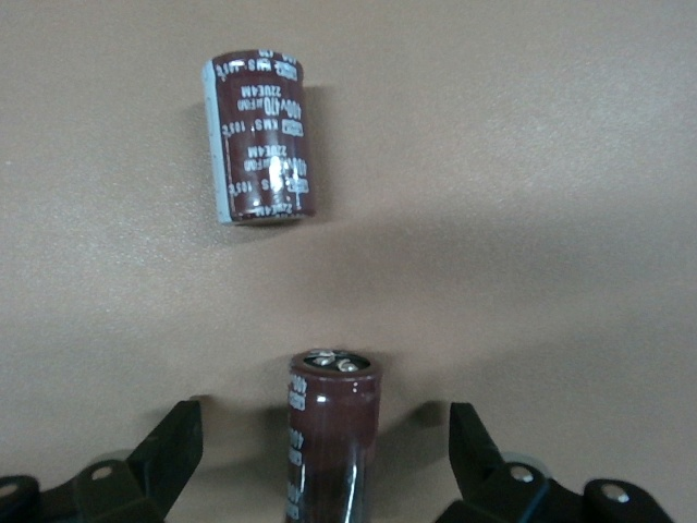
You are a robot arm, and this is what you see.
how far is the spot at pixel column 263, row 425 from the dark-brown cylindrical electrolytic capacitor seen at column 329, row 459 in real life 37 mm
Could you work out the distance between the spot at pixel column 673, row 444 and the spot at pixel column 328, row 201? 157 mm
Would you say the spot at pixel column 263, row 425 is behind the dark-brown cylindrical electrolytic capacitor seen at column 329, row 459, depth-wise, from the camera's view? Yes
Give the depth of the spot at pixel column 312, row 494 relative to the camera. 123 mm
